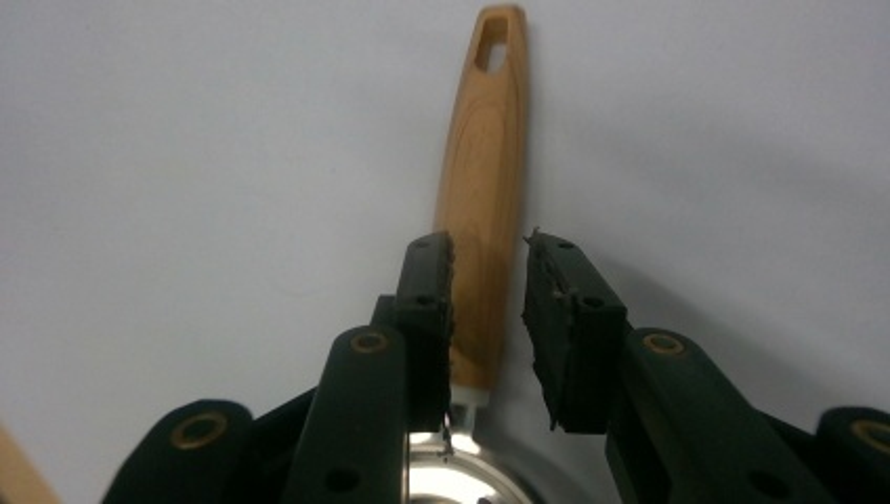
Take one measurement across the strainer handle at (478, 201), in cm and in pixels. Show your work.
Physical size: about 2.6 cm
Edge pixels: (438, 199), (522, 205)
Size in the image = sqrt((522 - 438)^2 + (205 - 199)^2) = 84 px
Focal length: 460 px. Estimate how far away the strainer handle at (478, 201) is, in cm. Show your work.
Depth = focal length * physical size / size in the image = 460 * 2.6 / 84 = 14.2 cm
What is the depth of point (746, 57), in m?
0.136
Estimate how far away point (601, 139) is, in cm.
13.9
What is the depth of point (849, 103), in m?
0.126
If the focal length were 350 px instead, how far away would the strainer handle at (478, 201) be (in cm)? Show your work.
Depth = focal length * physical size / size in the image = 350 * 2.6 / 84 = 10.8 cm
